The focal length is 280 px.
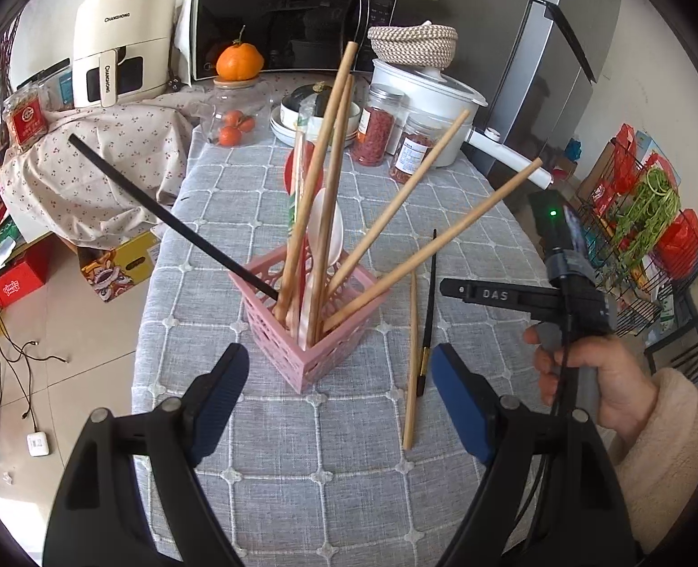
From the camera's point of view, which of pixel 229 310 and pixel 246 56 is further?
pixel 246 56

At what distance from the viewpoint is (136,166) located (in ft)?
1.321

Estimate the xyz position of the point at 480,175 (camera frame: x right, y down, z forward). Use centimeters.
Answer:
(29.9, -23.9, 54.0)

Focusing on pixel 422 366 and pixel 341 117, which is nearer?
pixel 341 117

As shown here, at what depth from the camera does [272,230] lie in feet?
1.064

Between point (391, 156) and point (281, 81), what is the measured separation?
0.967 ft

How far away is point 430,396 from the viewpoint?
0.787ft

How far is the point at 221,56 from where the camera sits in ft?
0.977

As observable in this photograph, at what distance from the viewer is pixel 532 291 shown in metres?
0.164

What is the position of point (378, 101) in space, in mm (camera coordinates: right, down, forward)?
(49, -284, 363)

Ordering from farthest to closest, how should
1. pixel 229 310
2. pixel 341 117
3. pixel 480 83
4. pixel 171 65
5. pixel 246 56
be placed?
1. pixel 480 83
2. pixel 171 65
3. pixel 246 56
4. pixel 229 310
5. pixel 341 117

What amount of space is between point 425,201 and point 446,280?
0.700 ft

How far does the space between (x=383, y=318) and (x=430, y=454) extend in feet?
0.479

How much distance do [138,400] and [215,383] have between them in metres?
0.185

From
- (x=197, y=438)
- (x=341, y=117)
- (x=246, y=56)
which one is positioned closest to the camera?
(x=197, y=438)

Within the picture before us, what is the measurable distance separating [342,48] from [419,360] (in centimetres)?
64.5

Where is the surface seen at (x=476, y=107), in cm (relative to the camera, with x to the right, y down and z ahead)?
(23.8, -31.9, 39.3)

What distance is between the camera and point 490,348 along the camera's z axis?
28.4cm

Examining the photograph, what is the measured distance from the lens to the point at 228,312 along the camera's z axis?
251 millimetres

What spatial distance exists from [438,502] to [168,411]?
0.232 m

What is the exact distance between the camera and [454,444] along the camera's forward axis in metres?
0.213

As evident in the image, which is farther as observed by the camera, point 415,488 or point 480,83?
point 480,83

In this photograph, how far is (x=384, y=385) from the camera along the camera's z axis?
0.240 meters
